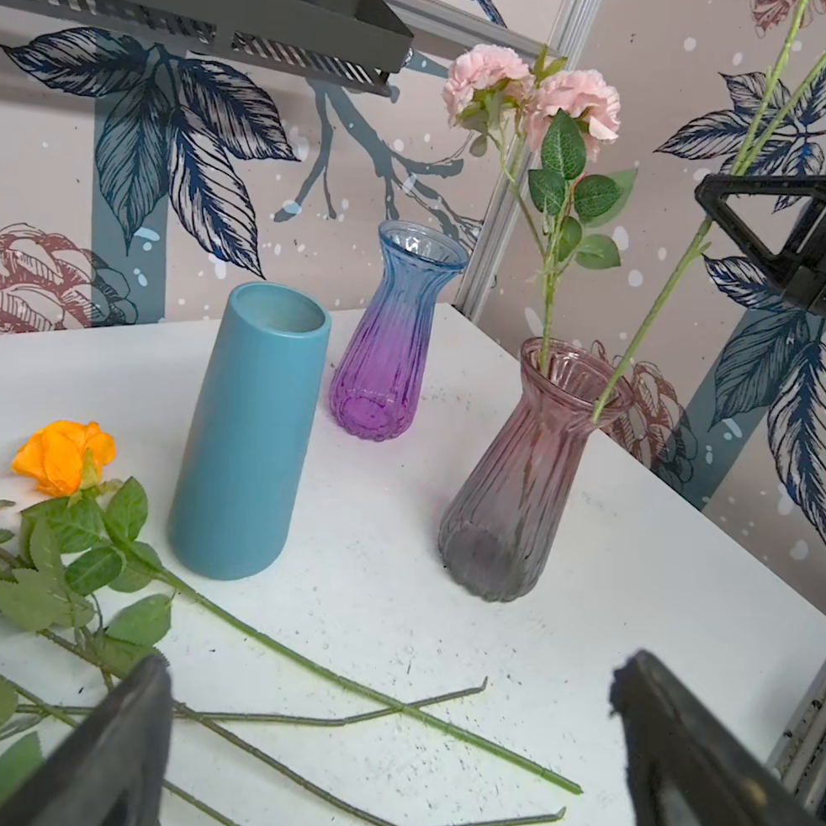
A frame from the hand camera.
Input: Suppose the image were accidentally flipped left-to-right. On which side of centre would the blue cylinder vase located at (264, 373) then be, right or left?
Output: right
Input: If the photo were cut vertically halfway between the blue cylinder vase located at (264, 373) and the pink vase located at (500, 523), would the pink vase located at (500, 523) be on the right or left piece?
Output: right
